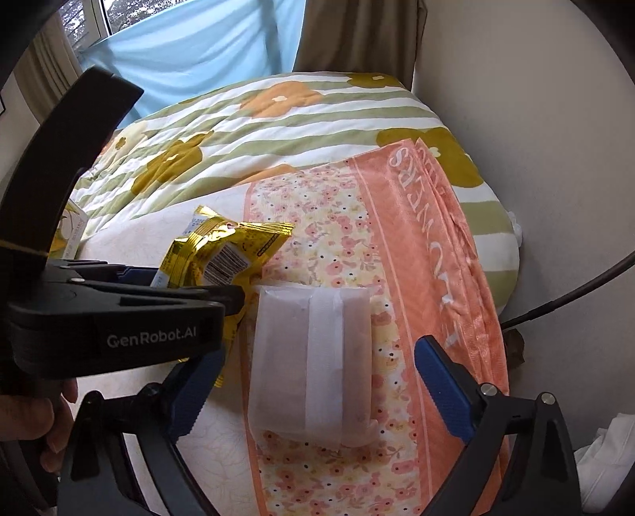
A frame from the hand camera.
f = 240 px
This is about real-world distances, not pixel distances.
Straight-line distance, pixel (x=300, y=72) to pixel (x=274, y=385): 116.0 cm.
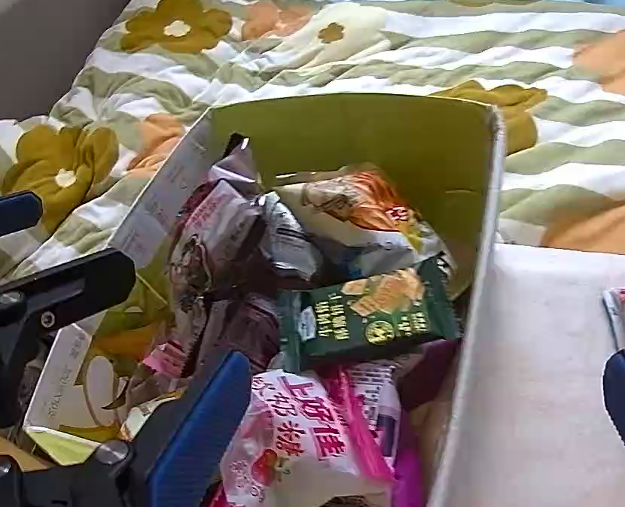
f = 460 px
Straight-line distance, pixel (x=210, y=272) to pixel (x=447, y=314): 13.6 cm.
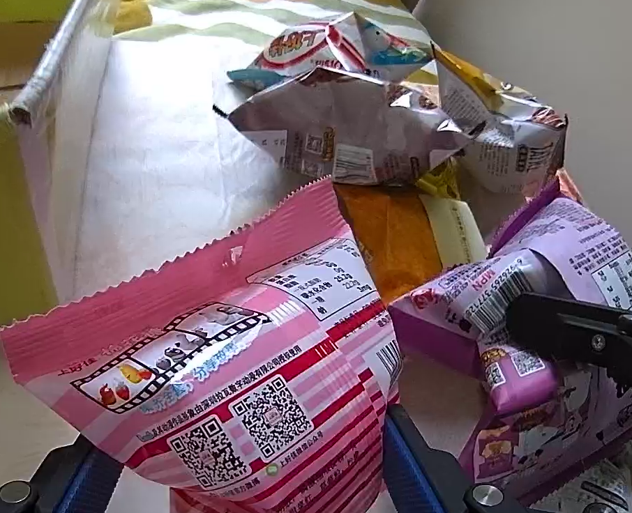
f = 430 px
Straight-line distance, pixel (x=485, y=77) to pixel (x=101, y=166): 29.0 cm.
